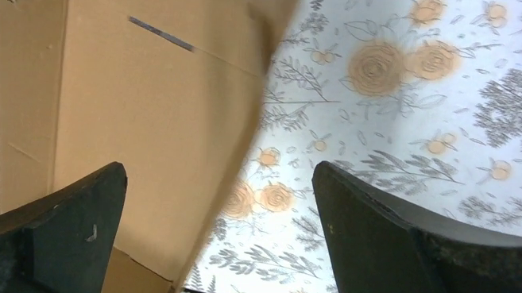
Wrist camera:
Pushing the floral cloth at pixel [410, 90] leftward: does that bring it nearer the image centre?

yes

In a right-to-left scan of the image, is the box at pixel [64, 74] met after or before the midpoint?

after

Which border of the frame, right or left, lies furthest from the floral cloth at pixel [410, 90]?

left

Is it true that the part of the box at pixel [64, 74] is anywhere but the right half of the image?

yes

